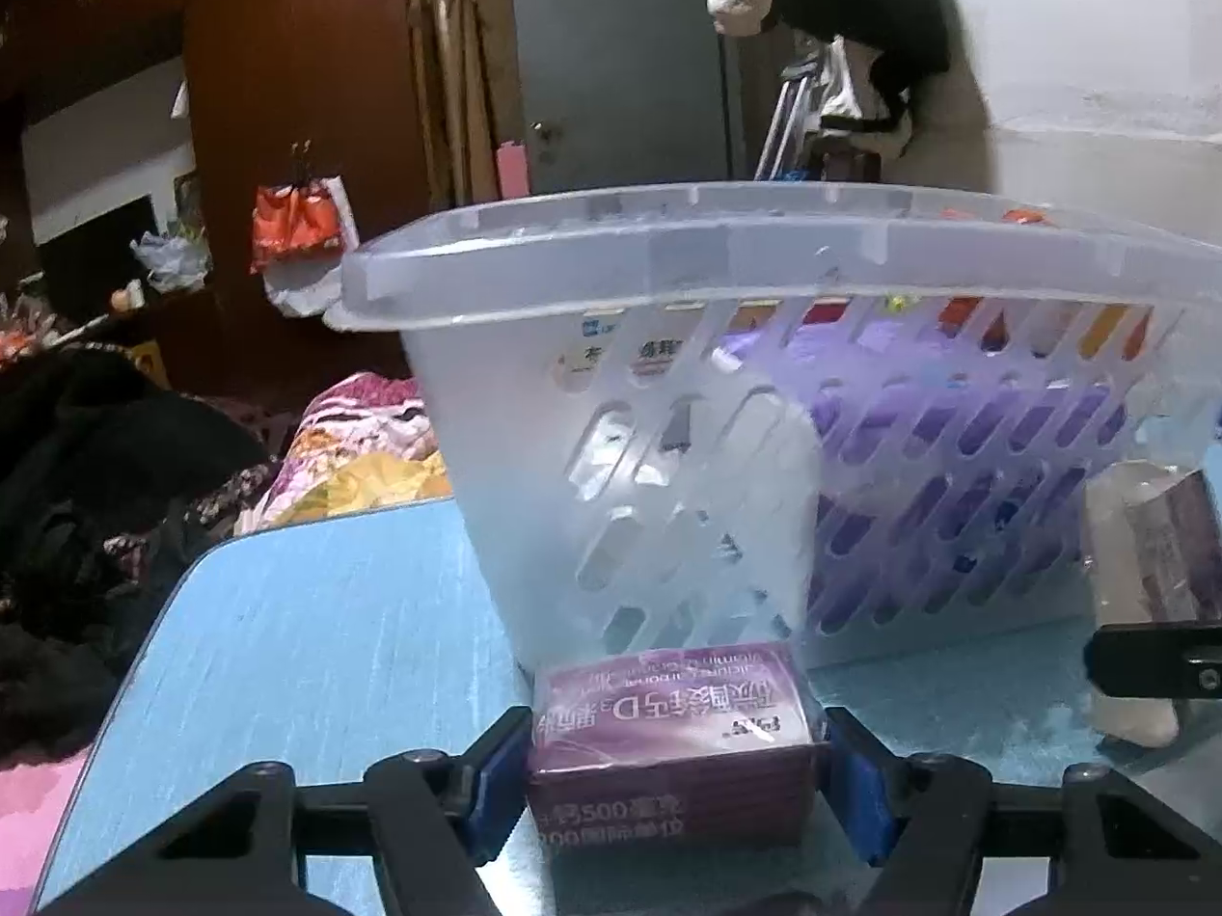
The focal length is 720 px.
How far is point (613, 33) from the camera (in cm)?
201.3
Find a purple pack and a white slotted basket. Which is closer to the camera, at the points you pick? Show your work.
Purple pack: pixel (657, 743), depth ≈ 12.6 cm
White slotted basket: pixel (823, 417), depth ≈ 16.5 cm
Comparison: 12.6 < 16.5
Closer: purple pack
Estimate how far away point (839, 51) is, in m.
1.14
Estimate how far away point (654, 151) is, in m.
2.30
